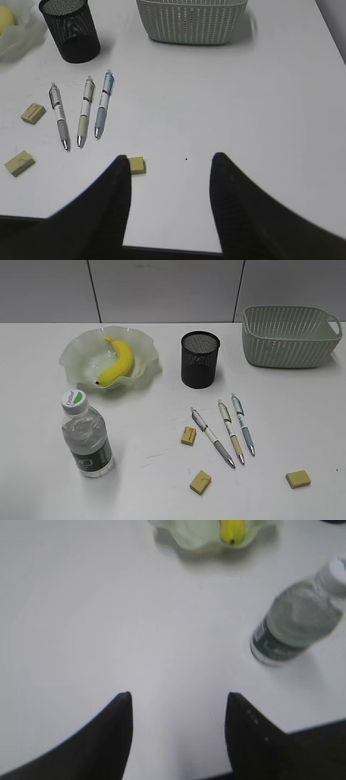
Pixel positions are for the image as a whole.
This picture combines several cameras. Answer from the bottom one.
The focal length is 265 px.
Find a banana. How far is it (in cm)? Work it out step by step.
Pixel: (232, 530)
Opposite edges: (220, 532), (245, 532)
Apparent size = 245 − 220 = 25 px
True size ≈ 3.4 cm
Depth = focal length × true size / apparent size = 265 × 3.4 / 25 = 36.0 cm
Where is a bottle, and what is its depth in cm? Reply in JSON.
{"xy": [297, 617], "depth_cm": 23.2}
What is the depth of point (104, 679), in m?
0.334
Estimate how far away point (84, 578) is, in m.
0.399
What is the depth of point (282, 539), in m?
0.413
